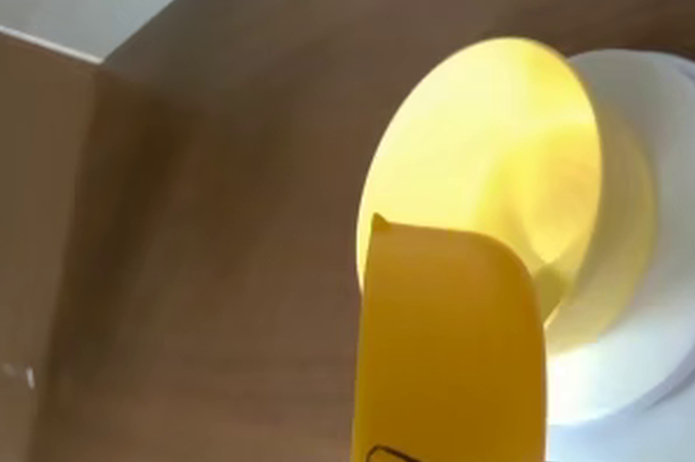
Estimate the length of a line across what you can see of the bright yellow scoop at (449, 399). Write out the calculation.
True span: about 2.9 cm
Endpoints: (355, 393), (544, 407)
Apparent span = sqrt((544 - 355)^2 + (407 - 393)^2) = 190 px
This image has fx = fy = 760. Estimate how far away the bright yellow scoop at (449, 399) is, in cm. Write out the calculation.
Distance = focal length * true span / apparent span = 760 * 2.9 / 190 = 11.6 cm
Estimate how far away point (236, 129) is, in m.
0.623
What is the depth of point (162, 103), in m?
0.781
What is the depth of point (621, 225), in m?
0.228
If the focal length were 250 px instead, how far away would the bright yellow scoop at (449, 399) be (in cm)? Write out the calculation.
Distance = focal length * true span / apparent span = 250 * 2.9 / 190 = 3.8 cm
